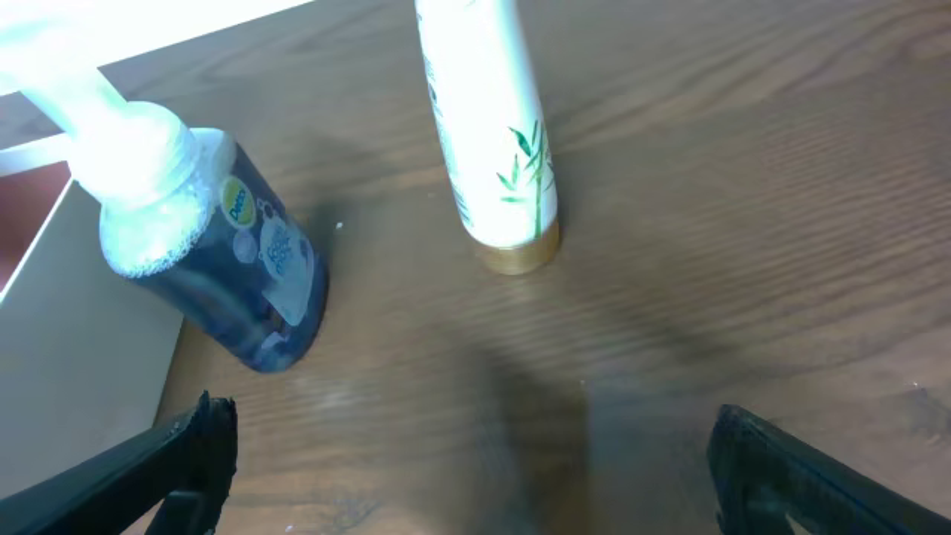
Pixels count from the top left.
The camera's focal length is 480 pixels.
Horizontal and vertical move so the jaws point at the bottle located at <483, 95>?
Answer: That's 0.00 meters right and 0.05 meters up.
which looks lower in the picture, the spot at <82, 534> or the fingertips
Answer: The spot at <82, 534> is lower in the picture.
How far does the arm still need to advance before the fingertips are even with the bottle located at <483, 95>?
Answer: It's 0.11 meters.
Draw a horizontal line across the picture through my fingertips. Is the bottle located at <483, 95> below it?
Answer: No.
